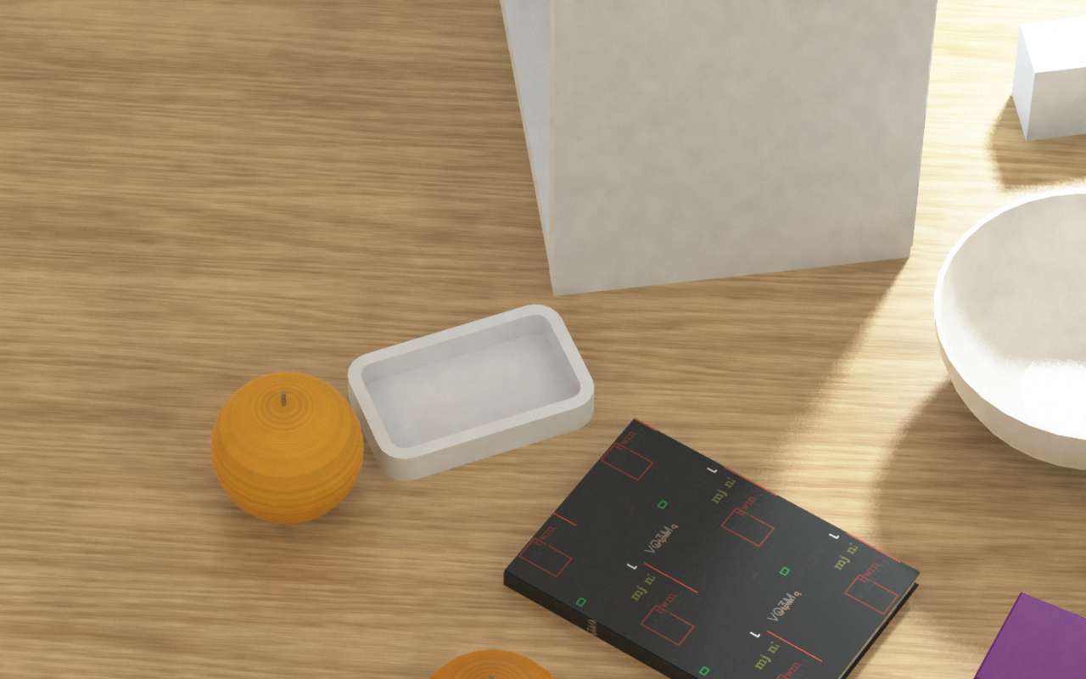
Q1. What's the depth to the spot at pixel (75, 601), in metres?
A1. The depth is 2.33 m.

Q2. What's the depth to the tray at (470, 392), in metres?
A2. The depth is 2.41 m.

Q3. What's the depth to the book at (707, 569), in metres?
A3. The depth is 2.32 m.

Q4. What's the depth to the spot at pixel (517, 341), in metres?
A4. The depth is 2.43 m.

